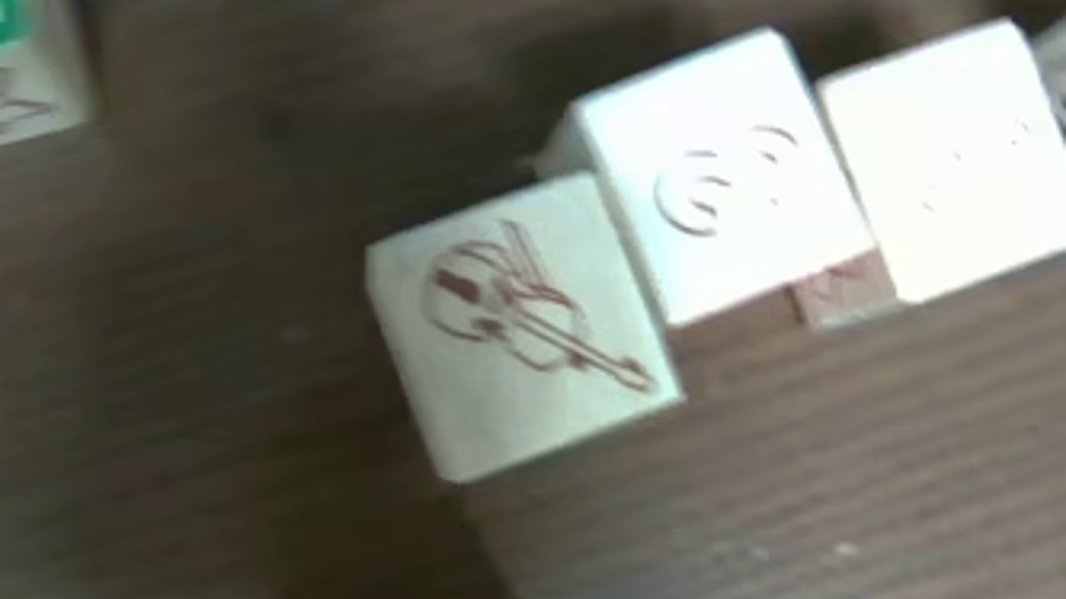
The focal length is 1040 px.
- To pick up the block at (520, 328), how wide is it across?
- 3.0 cm wide.
